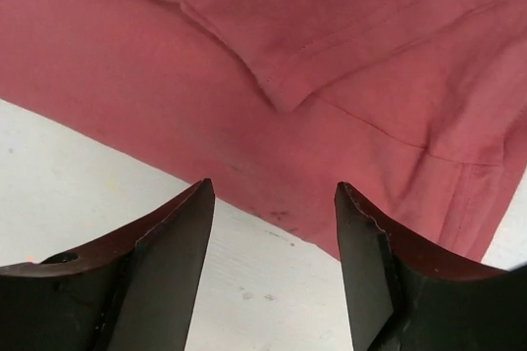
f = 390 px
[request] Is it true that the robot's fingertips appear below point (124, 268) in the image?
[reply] No
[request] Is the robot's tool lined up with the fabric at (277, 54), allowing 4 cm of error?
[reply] Yes
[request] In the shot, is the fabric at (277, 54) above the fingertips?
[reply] Yes
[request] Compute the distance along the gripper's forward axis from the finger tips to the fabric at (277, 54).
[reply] ~6.5 cm
